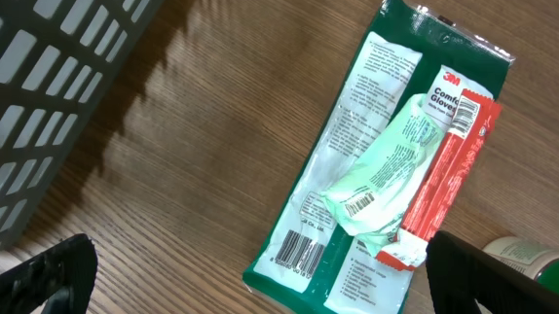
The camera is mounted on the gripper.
- I need to center on the bottle at column 545, row 263. Shift left or right?
- Right
- Tool tip moves 13 centimetres along its heading. Still short of the bottle at column 545, row 263 afterwards?
- No
- From fingertips to the green packet at column 314, row 271, what's the distance in centimeters?
- Around 19.6 centimetres
- quick check: the grey basket at column 50, row 20 left or right of the tool tip
- Left
